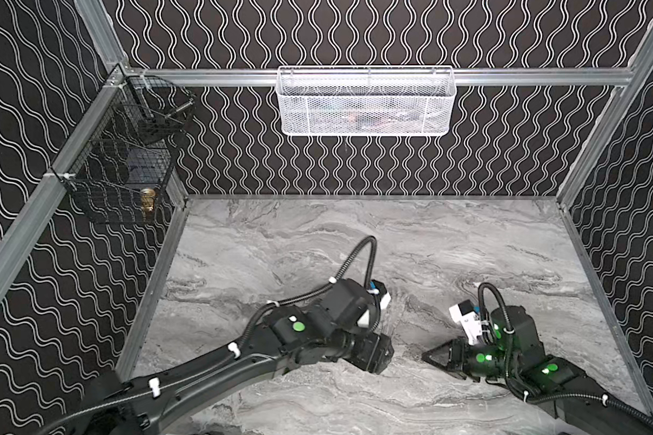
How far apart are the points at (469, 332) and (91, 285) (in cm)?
77.9
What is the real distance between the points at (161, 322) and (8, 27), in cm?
63.5
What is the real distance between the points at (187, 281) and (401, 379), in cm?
58.5
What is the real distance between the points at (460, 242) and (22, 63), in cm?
100.4
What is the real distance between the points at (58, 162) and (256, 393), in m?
0.588
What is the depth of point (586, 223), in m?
1.145
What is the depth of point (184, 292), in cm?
101.8
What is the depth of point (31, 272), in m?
0.686
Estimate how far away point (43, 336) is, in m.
0.709
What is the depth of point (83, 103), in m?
0.826
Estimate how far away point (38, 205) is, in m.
0.672
